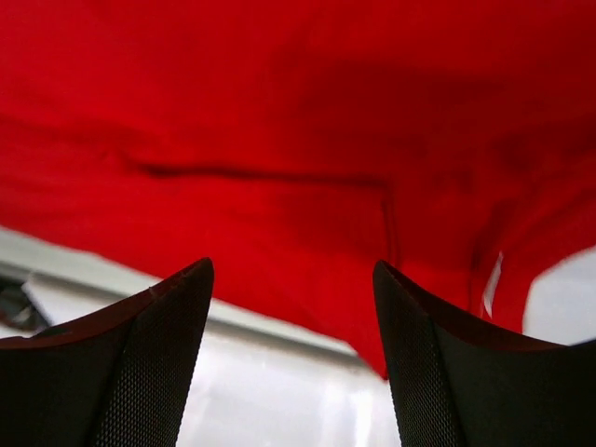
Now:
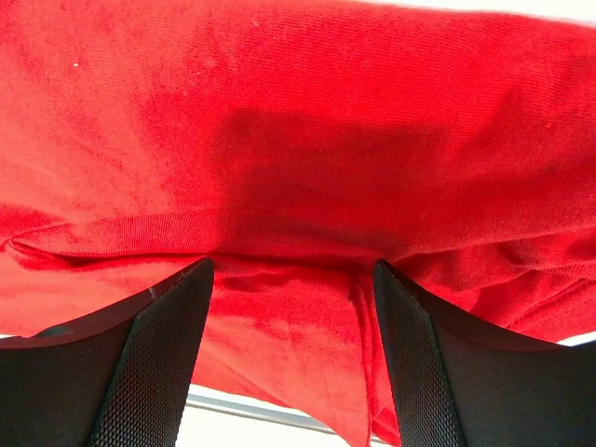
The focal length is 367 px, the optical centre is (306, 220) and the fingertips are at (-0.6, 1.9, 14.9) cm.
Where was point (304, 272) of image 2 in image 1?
[336, 191]
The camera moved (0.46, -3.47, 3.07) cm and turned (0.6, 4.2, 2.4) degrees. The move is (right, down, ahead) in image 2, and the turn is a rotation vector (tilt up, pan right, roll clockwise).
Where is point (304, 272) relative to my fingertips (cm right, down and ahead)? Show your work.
In image 1: (336, 191)
Lens distortion: small
Corrected for the turn = (336, 191) rotated by (-0.6, -4.2, -2.4) degrees = (308, 194)
Disparity in y = 194 - 272 = -78 px
Pixels from centre = 194 - 220 = -26 px
Depth = (focal length × move down - pixels from centre × move ahead) / disparity = (367 × (-3.47) - (-26) × 3.07) / (-78) = (-1273.49 - (-79.82)) / (-78) = -1193.67 / (-78) = 15.3 cm
Right of the camera = (x - centre x) × depth / focal length = (304 - 306) × 15.3 / 367 = -0.1 cm
Down from the camera = (y - centre y) × depth / focal length = (272 - 220) × 15.3 / 367 = 2.2 cm
Offset = (right, down, depth) - fingertips = (-0.1, 2.2, 15.3) - (-0.6, 1.9, 14.9) = (0.5, 0.3, 0.4) cm
Between the fingers? yes
